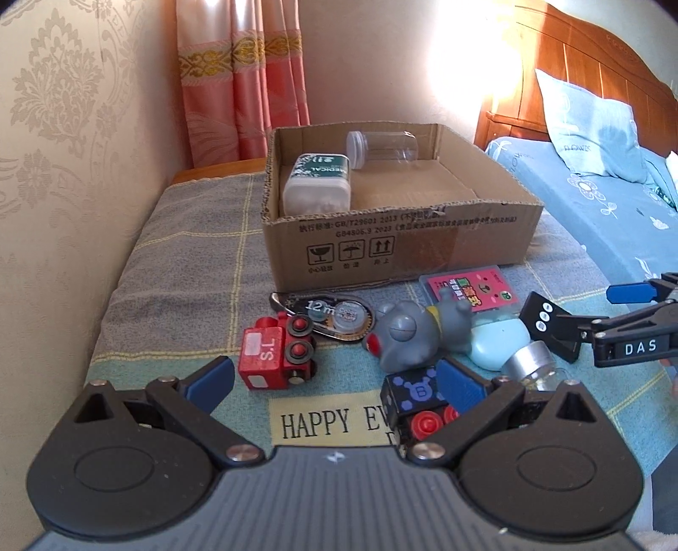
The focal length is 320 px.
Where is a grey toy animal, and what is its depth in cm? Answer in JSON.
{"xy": [408, 335], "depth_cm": 18.9}
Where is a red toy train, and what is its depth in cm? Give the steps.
Position in the image: (279, 349)
Edge pixels: (241, 352), (315, 349)
Size in the image = √((315 - 241)² + (352 - 349)²) = 74 px
Physical size ≈ 5.0 cm
Depth = focal length · physical size / size in the image = 320 · 5.0 / 74 = 21.6 cm
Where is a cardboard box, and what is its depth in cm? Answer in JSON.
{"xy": [445, 211], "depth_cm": 23.0}
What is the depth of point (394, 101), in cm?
102.5
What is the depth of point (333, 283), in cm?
26.5
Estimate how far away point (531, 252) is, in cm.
31.4
